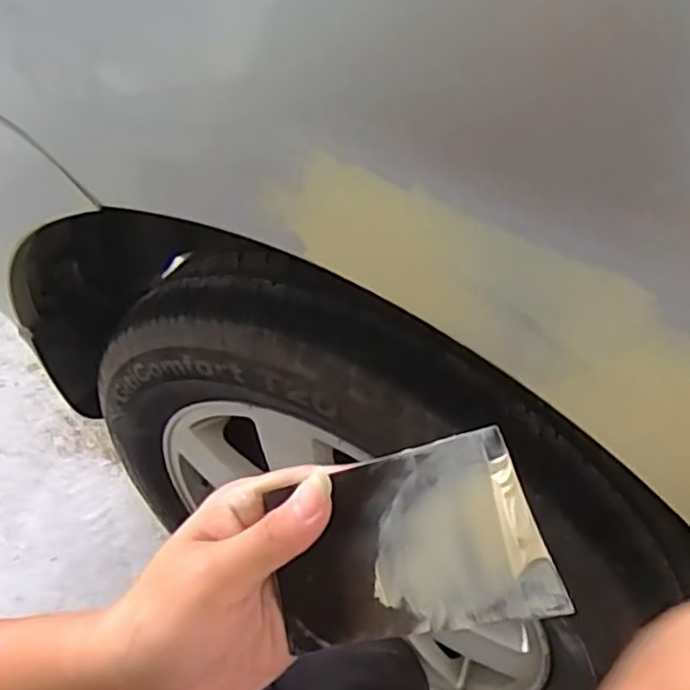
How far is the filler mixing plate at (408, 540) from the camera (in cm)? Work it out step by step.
Opposite edges: (276, 575), (536, 523)
Physical size ≈ 10.6 cm
Size in the image = √((536 - 276)² + (575 - 523)²) = 265 px
Focal length ≈ 700 px
Distance = focal length · physical size / size in the image = 700 · 10.6 / 265 = 28.0 cm
